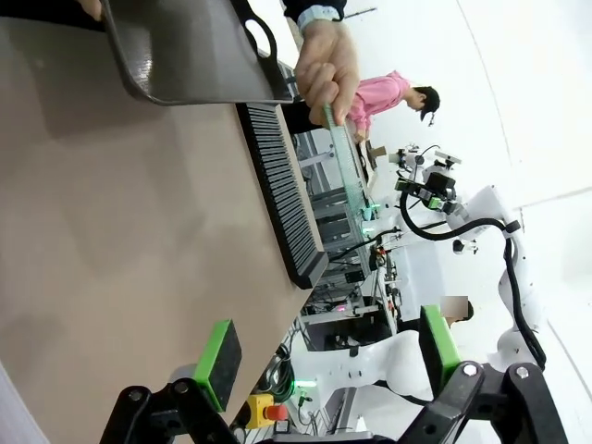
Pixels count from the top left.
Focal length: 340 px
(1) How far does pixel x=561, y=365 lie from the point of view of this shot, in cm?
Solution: 283.5 cm
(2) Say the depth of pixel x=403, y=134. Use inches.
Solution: 165.5 in
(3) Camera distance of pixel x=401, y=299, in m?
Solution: 2.681 m
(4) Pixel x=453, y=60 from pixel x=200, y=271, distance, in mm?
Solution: 4461 mm
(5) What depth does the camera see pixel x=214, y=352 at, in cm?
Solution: 11.7 cm
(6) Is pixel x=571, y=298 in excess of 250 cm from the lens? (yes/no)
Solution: yes
